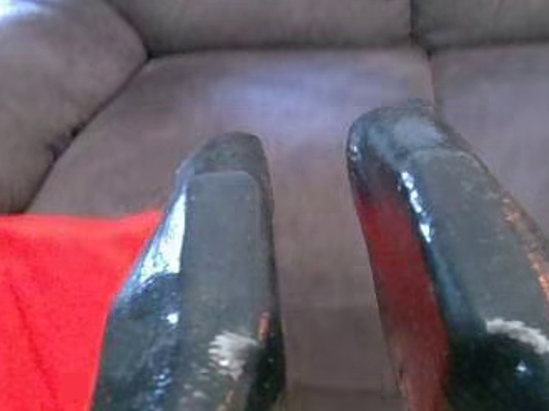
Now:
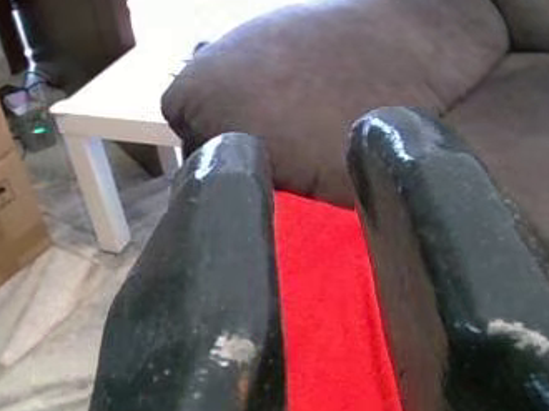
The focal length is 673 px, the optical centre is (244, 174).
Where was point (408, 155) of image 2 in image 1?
on the gripper
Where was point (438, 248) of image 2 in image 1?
on the gripper
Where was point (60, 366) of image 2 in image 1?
out of view
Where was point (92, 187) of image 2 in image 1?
out of view
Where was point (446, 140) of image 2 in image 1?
on the gripper
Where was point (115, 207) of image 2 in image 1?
out of view
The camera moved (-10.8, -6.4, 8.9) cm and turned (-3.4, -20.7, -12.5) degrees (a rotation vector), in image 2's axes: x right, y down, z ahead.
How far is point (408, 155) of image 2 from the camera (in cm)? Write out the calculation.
In image 1: it moves with the camera, so can't triangulate
Depth ≈ 7.8 cm
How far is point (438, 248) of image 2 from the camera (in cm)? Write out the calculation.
In image 1: it moves with the camera, so can't triangulate
Depth ≈ 6.5 cm
